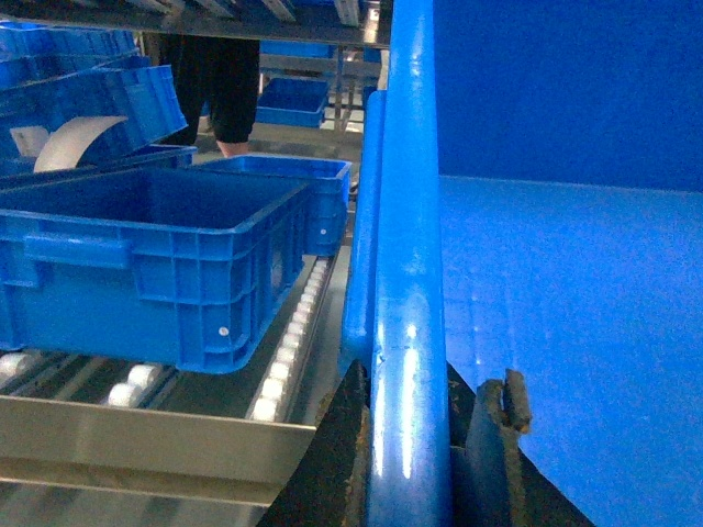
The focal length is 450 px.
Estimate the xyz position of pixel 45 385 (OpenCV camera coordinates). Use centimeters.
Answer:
(-37.8, 13.4, 52.5)

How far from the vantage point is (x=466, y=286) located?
274mm

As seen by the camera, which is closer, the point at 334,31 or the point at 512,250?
the point at 512,250

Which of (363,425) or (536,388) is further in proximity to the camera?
(536,388)

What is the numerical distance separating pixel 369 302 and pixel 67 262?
0.45 m

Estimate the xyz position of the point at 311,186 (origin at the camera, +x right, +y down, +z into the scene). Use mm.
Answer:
(-102, -170, 864)

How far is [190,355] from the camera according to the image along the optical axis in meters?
0.49

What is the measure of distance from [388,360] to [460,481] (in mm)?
25

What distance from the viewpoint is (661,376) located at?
0.823ft

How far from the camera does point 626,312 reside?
0.887 feet

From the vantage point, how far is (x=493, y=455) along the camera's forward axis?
68 millimetres

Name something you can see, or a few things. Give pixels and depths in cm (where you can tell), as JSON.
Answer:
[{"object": "blue box", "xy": [165, 264], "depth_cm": 44.9}, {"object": "smaller crate", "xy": [292, 193]}]

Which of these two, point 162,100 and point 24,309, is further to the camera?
point 162,100

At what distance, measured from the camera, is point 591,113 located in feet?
0.93

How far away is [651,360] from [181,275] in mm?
406

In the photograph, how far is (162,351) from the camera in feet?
1.63

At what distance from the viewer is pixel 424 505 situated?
0.07 m

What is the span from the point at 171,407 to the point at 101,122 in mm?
620
